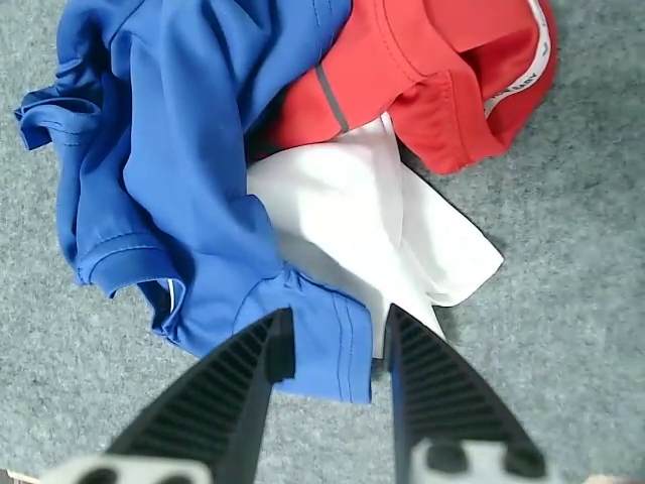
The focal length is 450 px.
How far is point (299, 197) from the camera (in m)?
0.21
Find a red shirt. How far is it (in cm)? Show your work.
Location: (434, 82)
Edges: (289, 87), (549, 87)
Apparent size = 549 - 289 = 260 px
True size ≈ 12.4 cm
Distance from the camera = focal length * true size / apparent size = 450 * 12.4 / 260 = 21.5 cm
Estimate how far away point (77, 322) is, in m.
0.34
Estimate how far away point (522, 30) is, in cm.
18.7
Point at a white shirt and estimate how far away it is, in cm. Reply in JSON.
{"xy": [372, 223], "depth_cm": 20.6}
